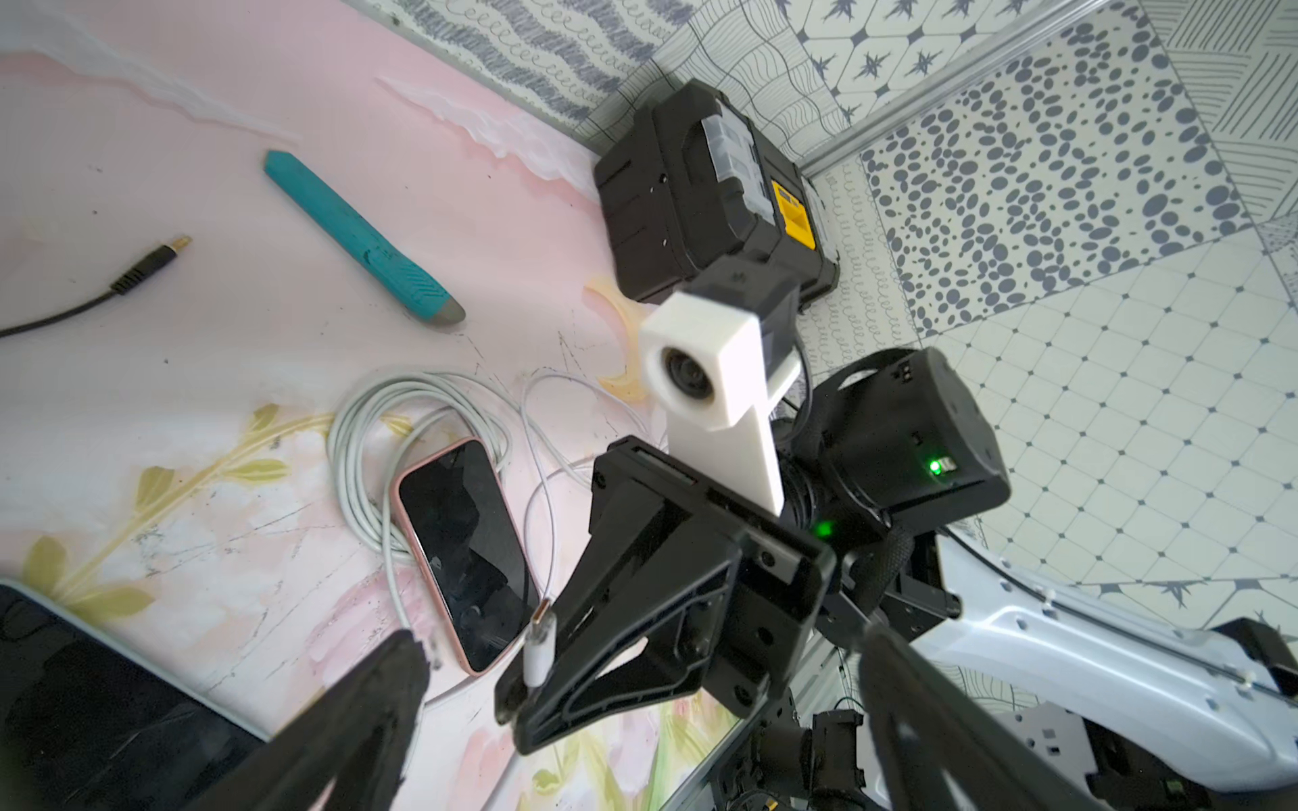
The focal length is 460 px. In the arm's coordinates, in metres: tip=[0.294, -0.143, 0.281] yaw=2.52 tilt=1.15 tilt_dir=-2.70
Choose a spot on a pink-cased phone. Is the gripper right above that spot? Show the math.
Pink-cased phone: pixel (399, 508)
Where the gripper would land: (523, 648)
Error right in the image ≈ 0.032 m (measured parallel to the ground, though from here the point appears left of the landing spot)
Error up in the image ≈ 0.072 m
Image right, in the arm's axes = (cos(yaw), sin(yaw)) = (cos(2.52), sin(2.52)) = (-0.813, 0.582)
Image up, in the arm's axes = (-sin(yaw), cos(yaw)) = (-0.582, -0.813)
Move = error right × image right + error up × image up = 0.032 × (-0.813, 0.582) + 0.072 × (-0.582, -0.813) = (-0.068, -0.040) m
Target = tip + move = (0.294, -0.143) + (-0.068, -0.040) = (0.226, -0.183) m
Length of the move = √((-0.068)² + (-0.040)²) = 0.079 m
Lined up (within 0.02 m)? 0.079 ≥ 0.02, so no
